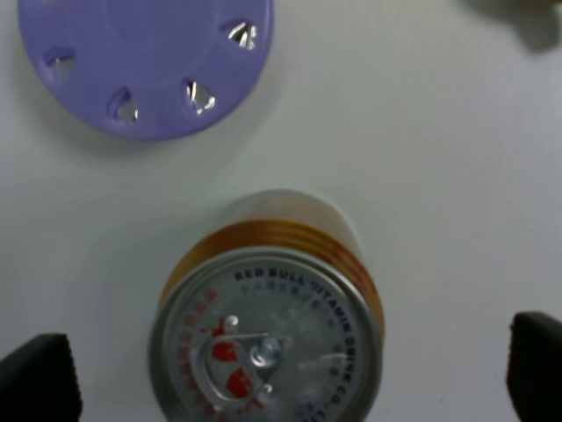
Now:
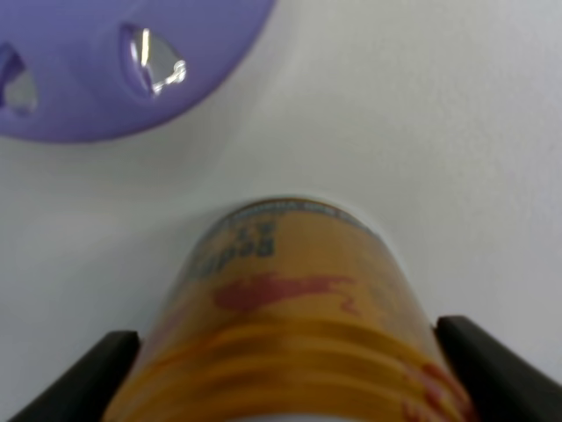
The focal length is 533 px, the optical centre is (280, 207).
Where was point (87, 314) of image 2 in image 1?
[139, 272]
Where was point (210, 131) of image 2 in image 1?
[224, 148]
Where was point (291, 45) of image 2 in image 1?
[276, 94]
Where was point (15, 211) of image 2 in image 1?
[95, 201]
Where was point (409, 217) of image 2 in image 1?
[353, 203]
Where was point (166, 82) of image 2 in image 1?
[204, 108]
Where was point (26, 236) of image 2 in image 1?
[102, 217]
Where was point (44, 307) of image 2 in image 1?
[110, 267]
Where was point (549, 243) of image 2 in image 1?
[444, 220]
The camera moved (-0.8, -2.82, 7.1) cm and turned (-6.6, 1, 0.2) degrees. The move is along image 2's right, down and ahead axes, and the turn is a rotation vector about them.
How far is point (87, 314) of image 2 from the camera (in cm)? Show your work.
Same point in image 1: (139, 272)
Lens distortion: small
Corrected for the turn = (139, 272) rotated by (6.6, -1, -0.2) degrees = (130, 211)
Shift in y = 211 - 314 = -103 px
Pixels from centre = 211 - 207 = 4 px
Depth = (focal length * move down - pixels from centre * move ahead) / shift = (533 * (-2.82) - 4 * 7.1) / (-103) = (-1503.06 - 28.4) / (-103) = -1531.46 / (-103) = 14.9 cm
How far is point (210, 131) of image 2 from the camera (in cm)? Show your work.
Same point in image 1: (224, 148)
Lens distortion: small
Corrected for the turn = (224, 148) rotated by (6.6, -1, -0.2) degrees = (213, 85)
Shift in y = 85 - 131 = -46 px
Pixels from centre = 85 - 207 = -122 px
Depth = (focal length * move down - pixels from centre * move ahead) / shift = (533 * (-2.82) - (-122) * 7.1) / (-46) = (-1503.06 - (-866.2)) / (-46) = -636.86 / (-46) = 13.8 cm
